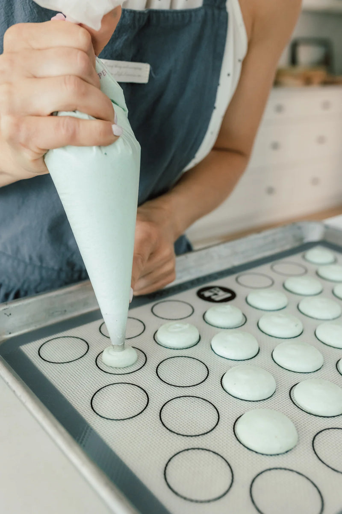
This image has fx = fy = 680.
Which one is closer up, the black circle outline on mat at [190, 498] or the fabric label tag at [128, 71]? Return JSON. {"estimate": "black circle outline on mat"}
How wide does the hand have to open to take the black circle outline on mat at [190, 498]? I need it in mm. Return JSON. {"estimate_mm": 35}
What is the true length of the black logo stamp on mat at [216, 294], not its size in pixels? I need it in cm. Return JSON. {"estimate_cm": 3.7}
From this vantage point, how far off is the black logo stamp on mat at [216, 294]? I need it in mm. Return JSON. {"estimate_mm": 654}
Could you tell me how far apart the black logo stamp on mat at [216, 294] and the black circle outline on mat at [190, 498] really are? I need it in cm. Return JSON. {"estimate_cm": 24.2}
